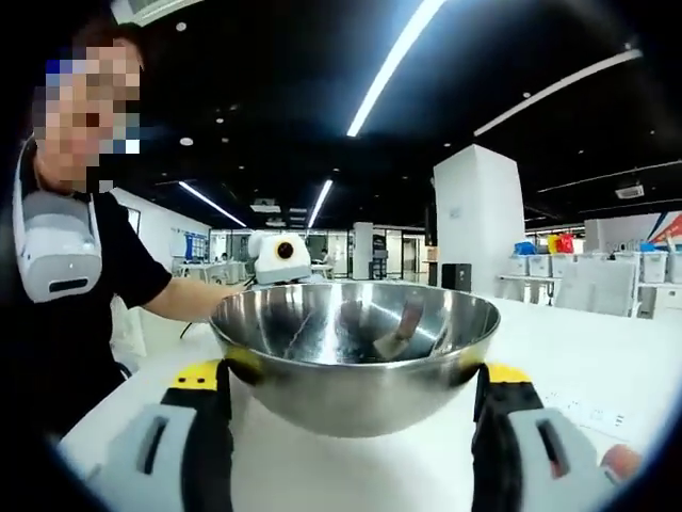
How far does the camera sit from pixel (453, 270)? Maybe 263.2 cm.
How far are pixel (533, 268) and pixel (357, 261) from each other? I'd say 470.9 cm.
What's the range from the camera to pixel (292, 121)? Approximately 259.3 cm.
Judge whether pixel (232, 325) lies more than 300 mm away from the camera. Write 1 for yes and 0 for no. 0
